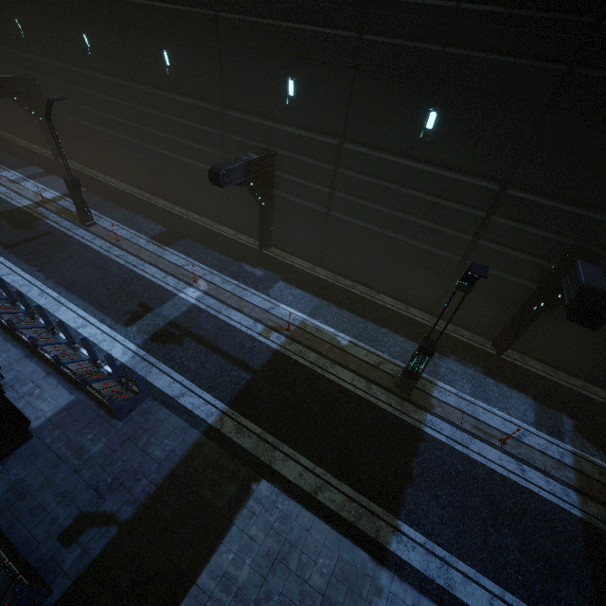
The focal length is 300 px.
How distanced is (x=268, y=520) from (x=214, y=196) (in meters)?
15.4

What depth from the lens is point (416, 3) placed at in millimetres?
8617

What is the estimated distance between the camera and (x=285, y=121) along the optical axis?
1262cm

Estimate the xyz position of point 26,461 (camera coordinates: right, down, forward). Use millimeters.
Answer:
(-7155, 4098, 7828)

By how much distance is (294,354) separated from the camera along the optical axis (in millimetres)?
11367

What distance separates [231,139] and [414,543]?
16306 mm

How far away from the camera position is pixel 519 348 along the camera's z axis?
12.8 metres

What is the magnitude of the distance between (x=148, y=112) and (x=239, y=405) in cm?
1581

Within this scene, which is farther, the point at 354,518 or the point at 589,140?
the point at 589,140

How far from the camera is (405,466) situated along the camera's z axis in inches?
348

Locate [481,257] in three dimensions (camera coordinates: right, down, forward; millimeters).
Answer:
(6719, -1729, 11406)

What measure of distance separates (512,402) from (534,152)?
8.35m

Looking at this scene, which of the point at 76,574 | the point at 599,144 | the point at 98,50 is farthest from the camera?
the point at 98,50

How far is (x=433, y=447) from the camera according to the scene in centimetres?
935

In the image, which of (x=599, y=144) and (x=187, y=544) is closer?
(x=187, y=544)

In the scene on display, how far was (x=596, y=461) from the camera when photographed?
9.62 meters

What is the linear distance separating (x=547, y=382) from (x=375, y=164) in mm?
10765

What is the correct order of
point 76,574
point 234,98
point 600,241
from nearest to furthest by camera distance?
point 76,574 < point 600,241 < point 234,98

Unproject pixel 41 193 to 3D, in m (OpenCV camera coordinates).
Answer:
(-14.61, -6.10, 16.91)

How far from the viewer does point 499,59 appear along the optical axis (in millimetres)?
8383

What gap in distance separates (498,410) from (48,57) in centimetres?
2949

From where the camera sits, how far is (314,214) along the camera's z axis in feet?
46.2

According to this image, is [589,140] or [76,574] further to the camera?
[589,140]
